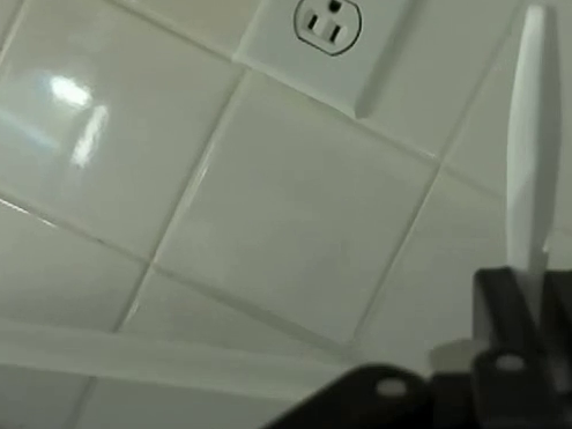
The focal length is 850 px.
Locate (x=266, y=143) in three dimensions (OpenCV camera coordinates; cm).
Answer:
(-0.9, -3.6, 43.6)

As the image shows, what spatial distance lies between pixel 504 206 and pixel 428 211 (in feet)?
0.133

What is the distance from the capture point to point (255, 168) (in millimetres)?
437

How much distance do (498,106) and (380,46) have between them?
0.069 meters

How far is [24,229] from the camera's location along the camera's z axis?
0.442 metres

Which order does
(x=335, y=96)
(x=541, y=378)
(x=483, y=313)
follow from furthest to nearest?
(x=335, y=96)
(x=483, y=313)
(x=541, y=378)

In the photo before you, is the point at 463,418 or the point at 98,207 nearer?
the point at 463,418

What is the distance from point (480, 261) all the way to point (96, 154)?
20.4 cm

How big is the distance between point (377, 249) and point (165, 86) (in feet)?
0.443

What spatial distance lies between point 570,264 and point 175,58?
0.231 meters

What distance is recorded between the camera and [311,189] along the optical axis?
43.7 cm

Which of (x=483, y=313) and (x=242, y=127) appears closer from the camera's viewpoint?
(x=483, y=313)

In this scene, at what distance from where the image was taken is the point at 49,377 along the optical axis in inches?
17.64

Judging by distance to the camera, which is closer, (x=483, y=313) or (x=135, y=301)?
(x=483, y=313)

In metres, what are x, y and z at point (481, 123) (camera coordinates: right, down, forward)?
(0.102, -0.048, 0.433)

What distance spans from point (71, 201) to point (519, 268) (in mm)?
320

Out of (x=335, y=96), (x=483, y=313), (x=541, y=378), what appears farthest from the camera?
(x=335, y=96)

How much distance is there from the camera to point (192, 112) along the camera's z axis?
43.5cm

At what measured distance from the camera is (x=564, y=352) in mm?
137

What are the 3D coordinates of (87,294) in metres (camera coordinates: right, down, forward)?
(-0.099, 0.040, 0.444)

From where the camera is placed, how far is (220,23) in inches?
16.99

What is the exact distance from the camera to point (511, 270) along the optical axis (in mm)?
159

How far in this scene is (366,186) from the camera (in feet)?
1.431
